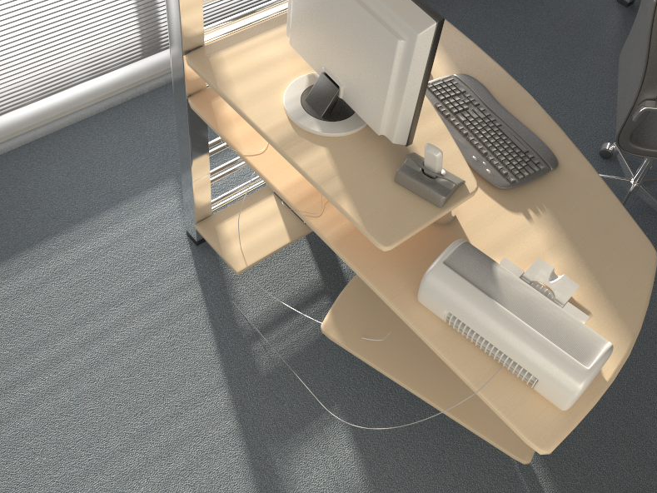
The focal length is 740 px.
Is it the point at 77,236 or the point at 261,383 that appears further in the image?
the point at 77,236

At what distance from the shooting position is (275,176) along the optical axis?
203cm

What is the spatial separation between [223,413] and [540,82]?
2238mm

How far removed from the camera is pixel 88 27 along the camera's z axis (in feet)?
9.62

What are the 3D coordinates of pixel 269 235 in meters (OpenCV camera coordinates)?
(-0.21, -0.04, 2.66)

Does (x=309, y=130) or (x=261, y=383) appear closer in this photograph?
(x=309, y=130)

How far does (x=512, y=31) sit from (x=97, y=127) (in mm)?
2122

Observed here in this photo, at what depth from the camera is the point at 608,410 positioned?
2514 mm

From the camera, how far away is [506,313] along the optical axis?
5.39 ft

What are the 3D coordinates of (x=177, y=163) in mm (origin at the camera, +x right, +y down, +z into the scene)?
(-611, -336, 3006)

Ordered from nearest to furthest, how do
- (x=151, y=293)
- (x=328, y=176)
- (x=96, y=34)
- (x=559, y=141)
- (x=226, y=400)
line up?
(x=328, y=176)
(x=559, y=141)
(x=226, y=400)
(x=151, y=293)
(x=96, y=34)

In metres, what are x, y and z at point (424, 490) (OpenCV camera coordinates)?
(0.30, 0.76, 2.28)

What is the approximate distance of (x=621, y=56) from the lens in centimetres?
284

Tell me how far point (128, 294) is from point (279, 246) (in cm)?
55

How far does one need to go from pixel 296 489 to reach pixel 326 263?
2.82ft

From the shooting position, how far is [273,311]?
8.61ft

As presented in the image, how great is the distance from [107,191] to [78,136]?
1.10ft

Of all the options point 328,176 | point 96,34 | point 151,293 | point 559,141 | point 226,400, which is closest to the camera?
point 328,176

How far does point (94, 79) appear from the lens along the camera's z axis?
10.4ft

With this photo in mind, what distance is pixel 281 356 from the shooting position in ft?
8.26

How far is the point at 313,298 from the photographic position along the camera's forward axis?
105 inches

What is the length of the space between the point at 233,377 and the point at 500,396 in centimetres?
105

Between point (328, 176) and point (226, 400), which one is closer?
point (328, 176)
